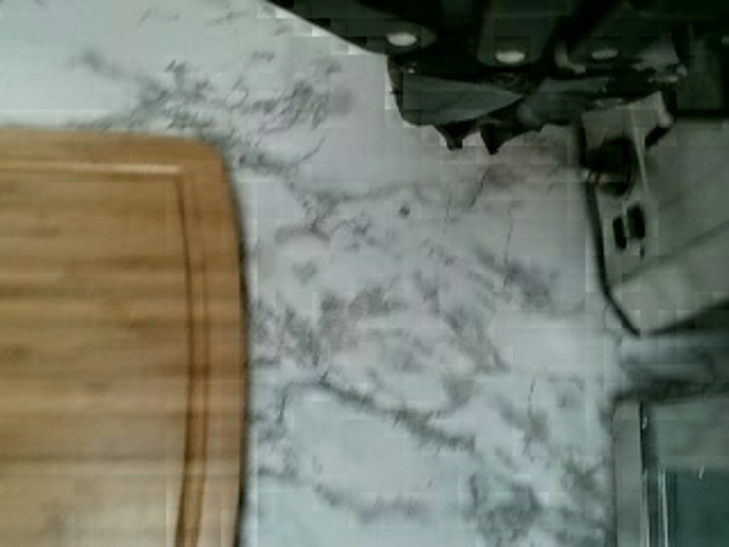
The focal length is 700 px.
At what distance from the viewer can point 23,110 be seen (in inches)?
14.76

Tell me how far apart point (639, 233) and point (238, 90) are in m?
0.23

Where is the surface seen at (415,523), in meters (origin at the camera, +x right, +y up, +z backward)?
(0.025, -0.122, -0.347)

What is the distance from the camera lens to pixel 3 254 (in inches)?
13.23

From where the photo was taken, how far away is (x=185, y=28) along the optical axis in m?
0.40

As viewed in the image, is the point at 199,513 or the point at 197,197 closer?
the point at 199,513

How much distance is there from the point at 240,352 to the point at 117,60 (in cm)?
18.3

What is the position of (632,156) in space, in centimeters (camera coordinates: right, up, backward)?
(12.5, 5.5, -33.1)

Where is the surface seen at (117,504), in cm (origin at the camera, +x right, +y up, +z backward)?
(-11.1, -10.4, -31.5)

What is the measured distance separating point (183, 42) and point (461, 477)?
0.927ft

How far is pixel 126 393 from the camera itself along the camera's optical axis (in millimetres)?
328

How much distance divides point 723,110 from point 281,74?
9.23 inches

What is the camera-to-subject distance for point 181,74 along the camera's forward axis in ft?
1.29

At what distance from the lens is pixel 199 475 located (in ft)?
1.06

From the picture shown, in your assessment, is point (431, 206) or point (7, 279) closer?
point (7, 279)

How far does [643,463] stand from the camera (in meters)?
0.31

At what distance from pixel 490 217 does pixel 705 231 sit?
12.7 cm

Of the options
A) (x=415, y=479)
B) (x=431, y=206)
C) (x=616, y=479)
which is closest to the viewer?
(x=616, y=479)

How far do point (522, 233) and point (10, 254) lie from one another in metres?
0.27

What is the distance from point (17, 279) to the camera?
13.15 inches

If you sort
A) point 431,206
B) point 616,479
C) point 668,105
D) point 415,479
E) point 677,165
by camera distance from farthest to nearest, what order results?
point 431,206 → point 415,479 → point 616,479 → point 677,165 → point 668,105

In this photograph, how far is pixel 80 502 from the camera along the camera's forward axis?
31.3 centimetres

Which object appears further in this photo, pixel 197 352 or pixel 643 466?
pixel 197 352
